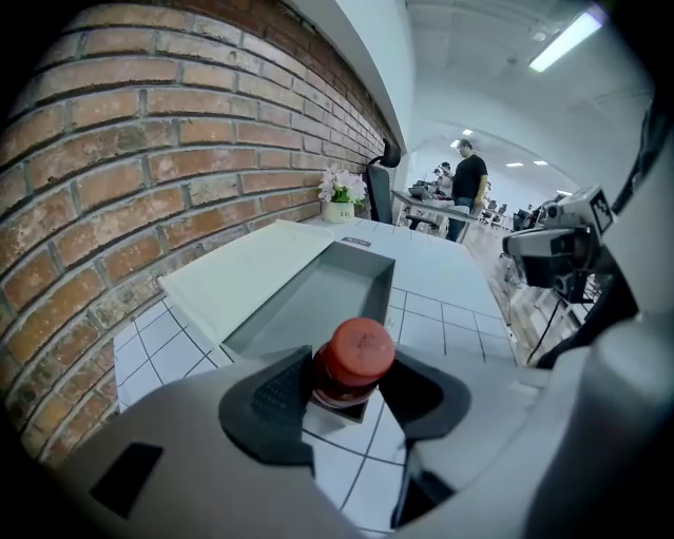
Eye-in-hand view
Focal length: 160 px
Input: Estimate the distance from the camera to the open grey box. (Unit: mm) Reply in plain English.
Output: I'd say 267 millimetres.
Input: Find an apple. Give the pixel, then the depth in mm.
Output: I'd need a view that shows the apple, and this one doesn't.
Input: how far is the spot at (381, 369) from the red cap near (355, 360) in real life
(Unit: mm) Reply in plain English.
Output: That's roughly 12 millimetres.
